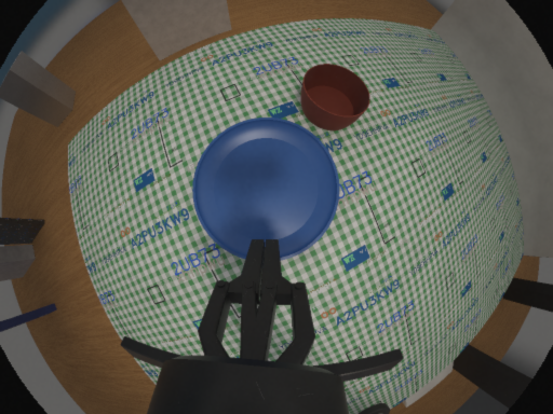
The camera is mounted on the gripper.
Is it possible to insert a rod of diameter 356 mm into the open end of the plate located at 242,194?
Nope.
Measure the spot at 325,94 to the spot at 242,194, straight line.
~191 mm.
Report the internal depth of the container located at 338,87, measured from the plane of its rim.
~45 mm.
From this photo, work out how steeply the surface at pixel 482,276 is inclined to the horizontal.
~0°.
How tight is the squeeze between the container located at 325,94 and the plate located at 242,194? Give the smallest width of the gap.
~18 mm.
